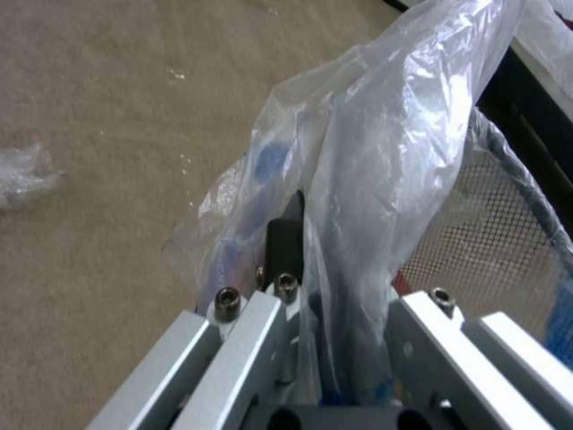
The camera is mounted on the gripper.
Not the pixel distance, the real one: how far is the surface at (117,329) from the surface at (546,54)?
Just about 2.402 metres.

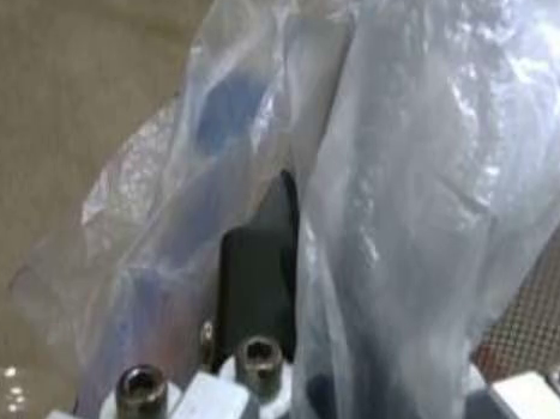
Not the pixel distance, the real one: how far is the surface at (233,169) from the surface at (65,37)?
Just about 0.895 metres.

